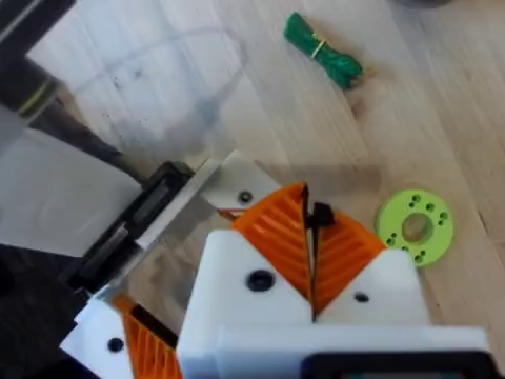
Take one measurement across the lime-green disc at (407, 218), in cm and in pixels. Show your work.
Physical span: about 8.9 cm
Edges: (385, 203), (448, 245)
Apparent span = sqrt((448 - 385)^2 + (245 - 203)^2) = 76 px
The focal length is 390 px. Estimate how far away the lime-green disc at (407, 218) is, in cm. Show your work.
Distance from the camera = focal length * physical span / apparent span = 390 * 8.9 / 76 = 45.7 cm
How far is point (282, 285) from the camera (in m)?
0.14
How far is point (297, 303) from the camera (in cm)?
13.0
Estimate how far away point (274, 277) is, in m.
0.14
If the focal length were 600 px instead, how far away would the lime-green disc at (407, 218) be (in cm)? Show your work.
Distance from the camera = focal length * physical span / apparent span = 600 * 8.9 / 76 = 70.3 cm
